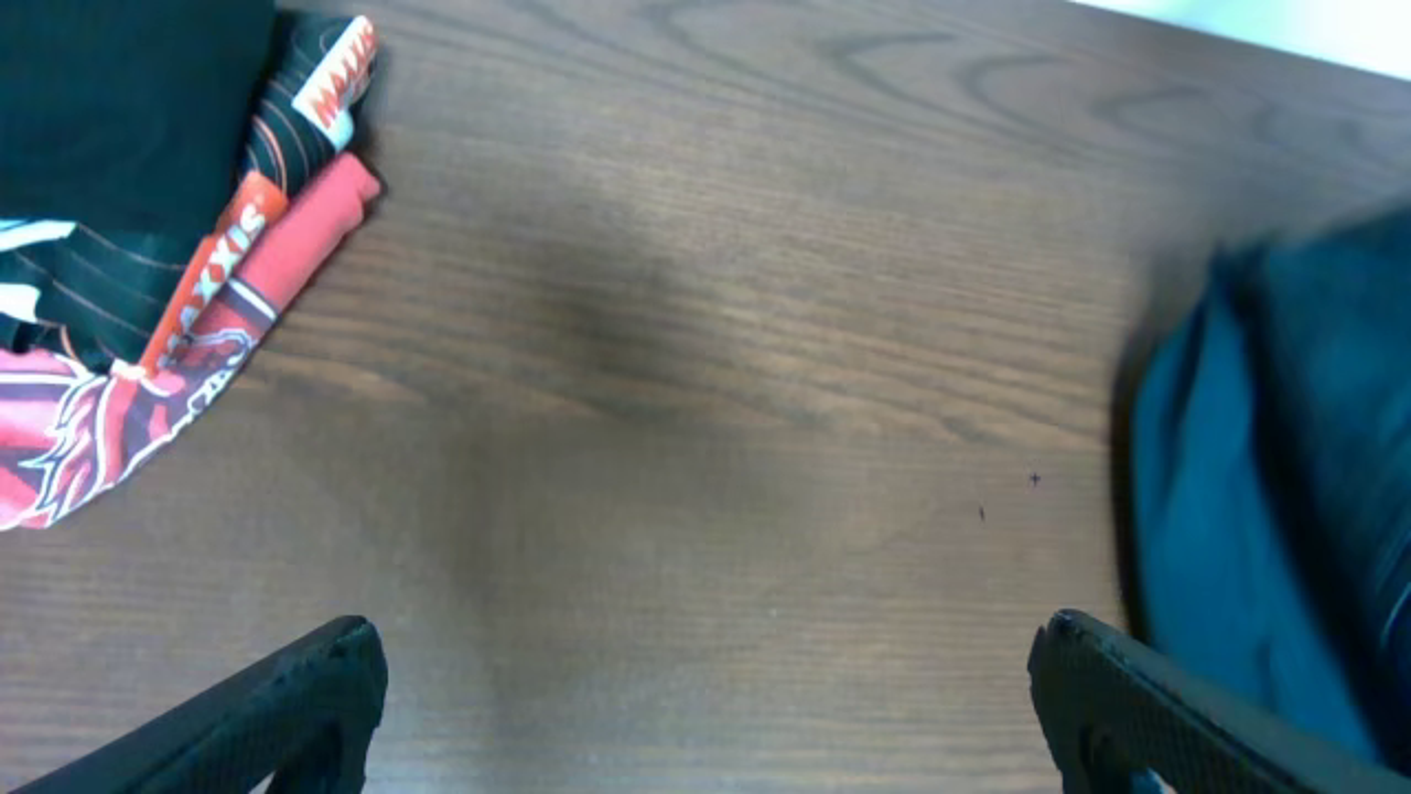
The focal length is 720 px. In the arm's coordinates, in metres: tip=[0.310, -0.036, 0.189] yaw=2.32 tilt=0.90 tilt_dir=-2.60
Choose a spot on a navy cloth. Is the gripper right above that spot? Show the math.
Navy cloth: pixel (1231, 508)
Where the gripper would land: (572, 690)
Offset right in the image: about 0.318 m
Offset up in the image: about 0.089 m
Image right, in the arm's axes = (cos(yaw), sin(yaw)) = (cos(2.32), sin(2.32)) = (-0.681, 0.732)
Image up, in the arm's axes = (-sin(yaw), cos(yaw)) = (-0.732, -0.681)
Move = offset right * image right + offset up * image up = 0.318 * (-0.681, 0.732) + 0.089 * (-0.732, -0.681) = (-0.282, 0.172) m
Target = tip + move = (0.310, -0.036) + (-0.282, 0.172) = (0.028, 0.136) m
Distance to move = sqrt((-0.282)^2 + 0.172^2) = 0.330 m
Lined up (within 0.02 m)? 0.330 >= 0.02, so no
